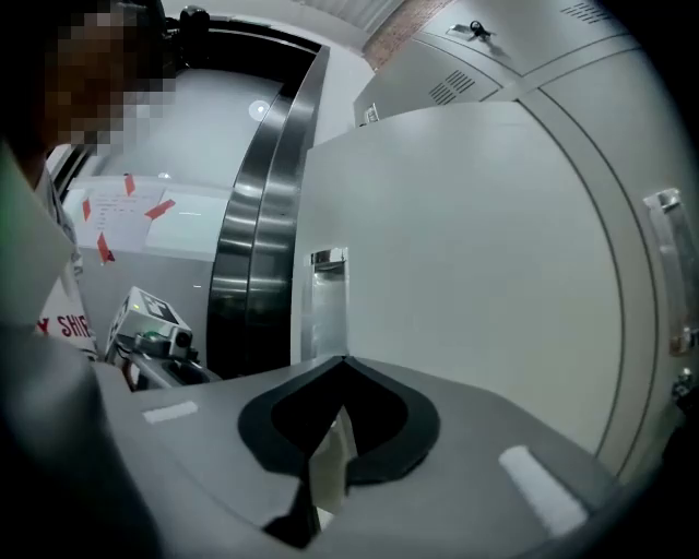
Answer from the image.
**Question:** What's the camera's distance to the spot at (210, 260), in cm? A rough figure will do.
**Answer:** About 35 centimetres

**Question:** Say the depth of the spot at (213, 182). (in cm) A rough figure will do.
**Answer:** About 37 centimetres

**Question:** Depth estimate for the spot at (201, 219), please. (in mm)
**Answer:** About 345 millimetres

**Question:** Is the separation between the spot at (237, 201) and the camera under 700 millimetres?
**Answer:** Yes

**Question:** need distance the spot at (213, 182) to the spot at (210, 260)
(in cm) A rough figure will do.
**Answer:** About 25 centimetres

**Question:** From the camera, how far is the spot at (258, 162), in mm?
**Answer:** About 443 millimetres

